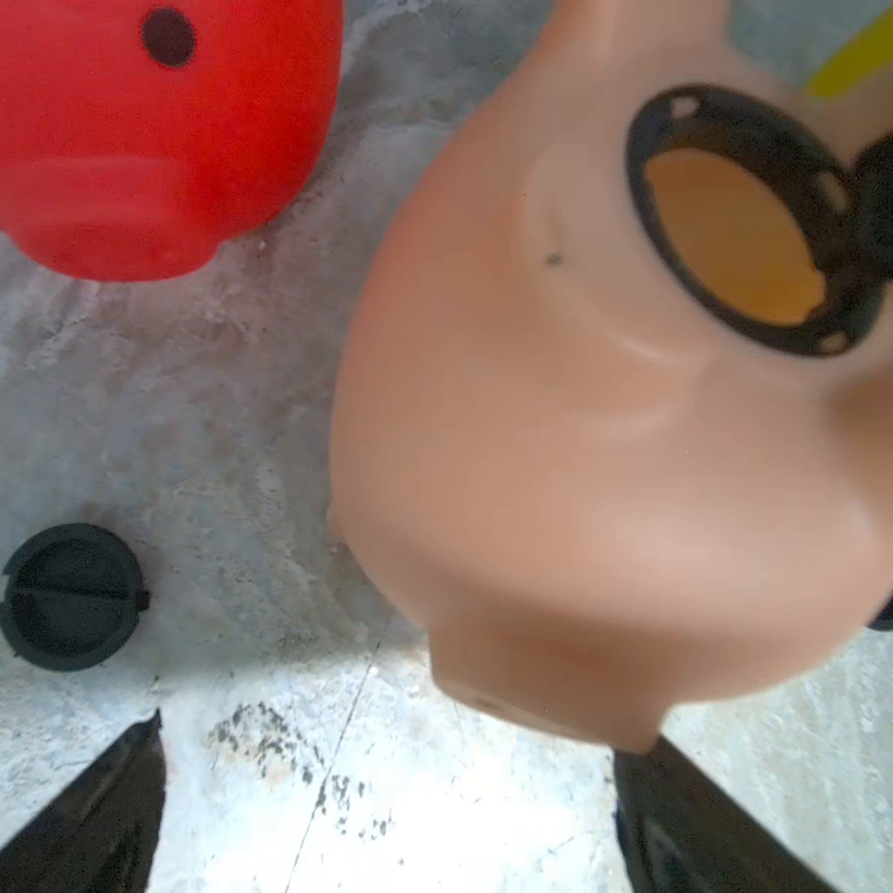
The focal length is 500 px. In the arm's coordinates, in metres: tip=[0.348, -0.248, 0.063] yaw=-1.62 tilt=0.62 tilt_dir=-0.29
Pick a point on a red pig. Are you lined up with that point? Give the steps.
Red pig: at (69, 115)
Where the gripper would land if lowered vertically: (356, 662)
Gap right in the image ≈ -0.053 m
Gap up in the image ≈ 0.097 m
Image right, in the arm's axes = (cos(yaw), sin(yaw)) = (cos(-1.62), sin(-1.62)) = (-0.049, -0.999)
Image up, in the arm's axes = (-sin(yaw), cos(yaw)) = (0.999, -0.049)
Move = gap right * image right + gap up * image up = -0.053 * (-0.049, -0.999) + 0.097 * (0.999, -0.049) = (0.100, 0.048) m
Goal = tip + move = (0.348, -0.248) + (0.100, 0.048) = (0.448, -0.200) m
Length of the move = sqrt(0.100^2 + 0.048^2) = 0.111 m
Lined up (within 0.02 m)? 0.111 >= 0.02, so no
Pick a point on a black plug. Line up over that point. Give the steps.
Black plug: at (73, 596)
Where the gripper would land if lowered vertically: (356, 662)
Gap right in the image ≈ -0.076 m
Gap up in the image ≈ 0.021 m
Image right, in the arm's axes = (cos(yaw), sin(yaw)) = (cos(-1.62), sin(-1.62)) = (-0.049, -0.999)
Image up, in the arm's axes = (-sin(yaw), cos(yaw)) = (0.999, -0.049)
Move = gap right * image right + gap up * image up = -0.076 * (-0.049, -0.999) + 0.021 * (0.999, -0.049) = (0.025, 0.075) m
Goal = tip + move = (0.348, -0.248) + (0.025, 0.075) = (0.373, -0.173) m
Length of the move = sqrt(0.025^2 + 0.075^2) = 0.079 m
Lined up to begin with (within 0.02 m)? 0.079 >= 0.02, so no
